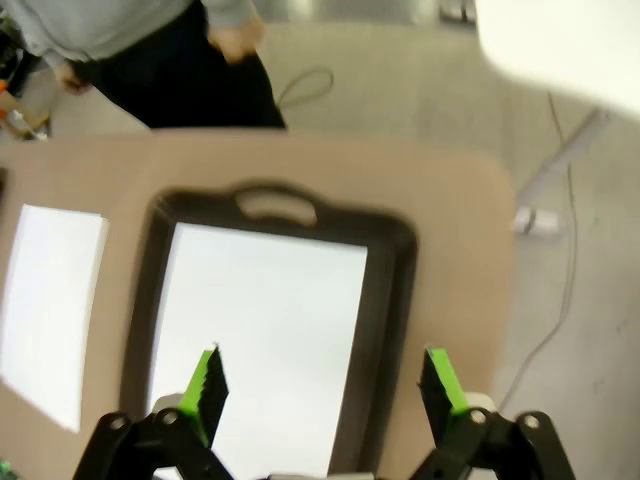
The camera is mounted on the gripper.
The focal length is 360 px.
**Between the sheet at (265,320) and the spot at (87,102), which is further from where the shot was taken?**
The spot at (87,102).

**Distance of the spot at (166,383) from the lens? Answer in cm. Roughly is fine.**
36 cm or so.

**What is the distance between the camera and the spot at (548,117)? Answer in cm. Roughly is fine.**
That's 119 cm.

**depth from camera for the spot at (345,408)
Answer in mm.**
About 324 mm.

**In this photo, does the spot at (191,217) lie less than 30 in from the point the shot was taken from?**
yes

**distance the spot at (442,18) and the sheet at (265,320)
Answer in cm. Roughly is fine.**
About 162 cm.

